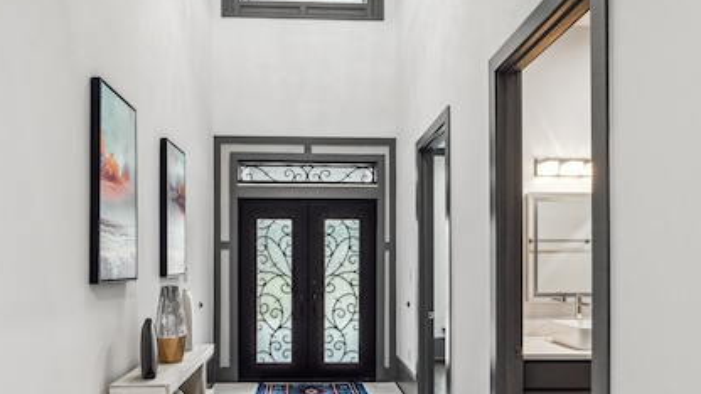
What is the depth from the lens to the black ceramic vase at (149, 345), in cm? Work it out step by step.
Edges: (146, 317), (149, 379)
Actual size across the view ≈ 32.6 cm
Size in pixels = sqrt((149 - 146)^2 + (379 - 317)^2) = 62 px
Focal length ≈ 590 px
Distance = focal length * actual size / size in pixels = 590 * 32.6 / 62 = 310.2 cm
